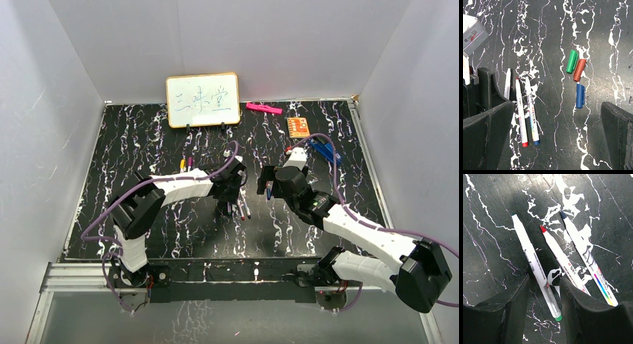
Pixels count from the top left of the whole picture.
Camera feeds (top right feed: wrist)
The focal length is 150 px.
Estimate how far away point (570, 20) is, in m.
0.293
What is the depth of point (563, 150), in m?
0.264
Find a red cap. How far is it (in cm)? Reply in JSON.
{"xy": [579, 69], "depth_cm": 26.5}
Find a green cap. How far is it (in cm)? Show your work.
Position in the image: (572, 61)
Edges: (569, 73), (575, 50)
Apparent size = sqrt((575 - 569)^2 + (73 - 50)^2) = 24 px
Actual size: about 4.3 cm
Distance = focal length * actual size / apparent size = 150 * 4.3 / 24 = 26.9 cm
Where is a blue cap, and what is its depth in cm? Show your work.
Position in the image: (580, 95)
Edges: (580, 108), (580, 84)
Apparent size = 108 - 84 = 24 px
Actual size: about 4.1 cm
Distance = focal length * actual size / apparent size = 150 * 4.1 / 24 = 25.6 cm
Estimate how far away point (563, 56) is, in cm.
28.7
